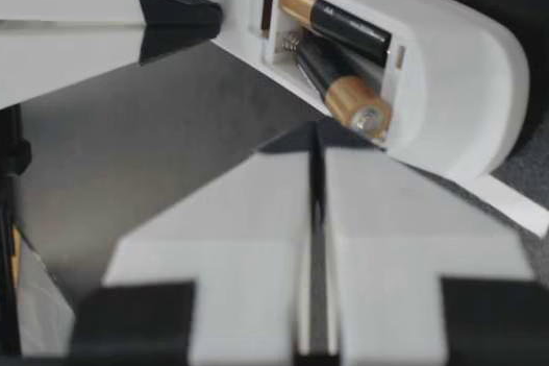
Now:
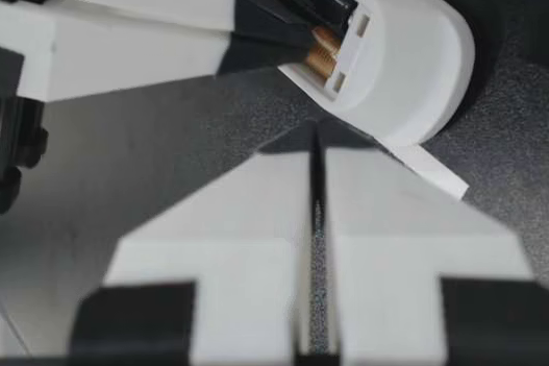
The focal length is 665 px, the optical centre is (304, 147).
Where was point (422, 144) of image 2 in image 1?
[492, 173]
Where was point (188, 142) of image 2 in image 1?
hidden
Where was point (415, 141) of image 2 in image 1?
[481, 170]
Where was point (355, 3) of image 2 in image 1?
[389, 35]
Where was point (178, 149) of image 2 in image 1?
hidden
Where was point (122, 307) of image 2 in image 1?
on the gripper
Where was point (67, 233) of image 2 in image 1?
hidden
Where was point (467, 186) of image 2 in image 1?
out of view
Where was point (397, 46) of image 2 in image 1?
[440, 74]
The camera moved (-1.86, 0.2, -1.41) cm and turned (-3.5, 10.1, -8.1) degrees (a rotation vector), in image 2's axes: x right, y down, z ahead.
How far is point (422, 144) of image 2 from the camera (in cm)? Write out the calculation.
Match in image 1: (492, 173)
Lens distortion: small
Corrected for the turn = (492, 173) rotated by (3.5, -10.1, 8.1) degrees = (368, 149)
Disparity in x = 368 - 422 = -54 px
Pixels from centre = 368 - 304 = 64 px
Depth = (focal length * move right - pixels from centre * move ahead) / disparity = (665 * (-1.86) - 64 * (-1.41)) / (-54) = (-1236.9 - (-90.24)) / (-54) = -1146.66 / (-54) = 21.2 cm
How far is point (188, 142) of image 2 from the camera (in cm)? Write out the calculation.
Match in image 1: hidden, so can't triangulate
Depth by eye ~ 30.0 cm
